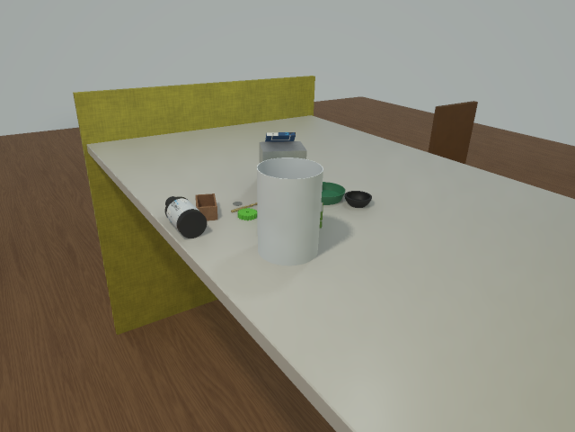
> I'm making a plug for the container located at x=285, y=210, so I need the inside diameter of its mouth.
Around 11.2 cm
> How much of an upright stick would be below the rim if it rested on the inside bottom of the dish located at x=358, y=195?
Around 1.7 cm
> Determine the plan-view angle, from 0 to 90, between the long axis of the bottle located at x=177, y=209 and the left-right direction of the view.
Around 58 deg
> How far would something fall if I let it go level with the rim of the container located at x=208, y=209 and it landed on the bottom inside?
Around 2.7 cm
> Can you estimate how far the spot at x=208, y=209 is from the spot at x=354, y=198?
Around 34.8 cm
